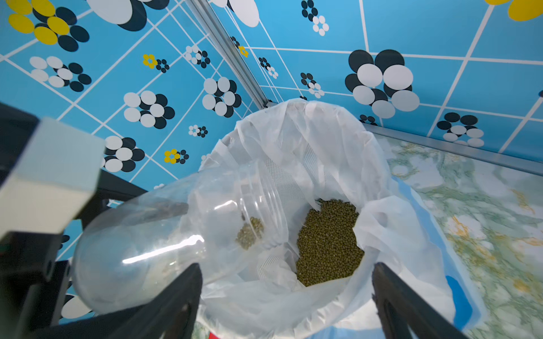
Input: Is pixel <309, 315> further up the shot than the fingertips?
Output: no
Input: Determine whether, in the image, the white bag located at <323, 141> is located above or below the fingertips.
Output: above
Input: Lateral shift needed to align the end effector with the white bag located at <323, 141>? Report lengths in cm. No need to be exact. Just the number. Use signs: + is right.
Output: 5
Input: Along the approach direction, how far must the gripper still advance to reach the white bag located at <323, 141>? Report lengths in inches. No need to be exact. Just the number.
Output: 7
